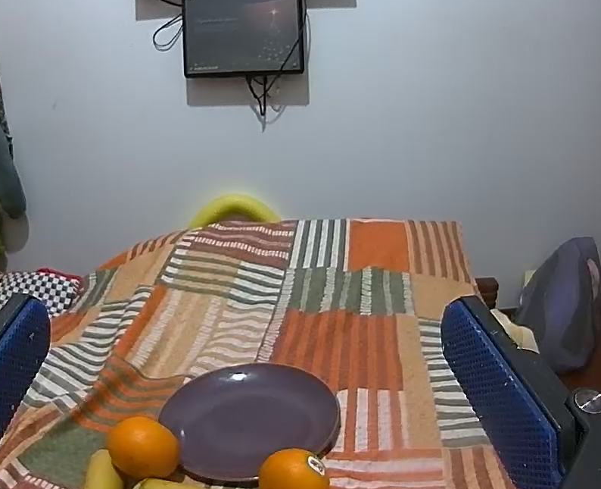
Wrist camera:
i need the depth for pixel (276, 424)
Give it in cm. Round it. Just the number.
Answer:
48
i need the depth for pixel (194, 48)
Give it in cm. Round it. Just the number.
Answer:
137
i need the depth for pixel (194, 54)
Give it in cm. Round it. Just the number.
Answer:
138
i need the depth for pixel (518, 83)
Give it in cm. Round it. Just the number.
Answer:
145
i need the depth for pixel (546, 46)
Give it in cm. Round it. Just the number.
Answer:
140
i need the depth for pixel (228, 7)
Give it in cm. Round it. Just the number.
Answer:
133
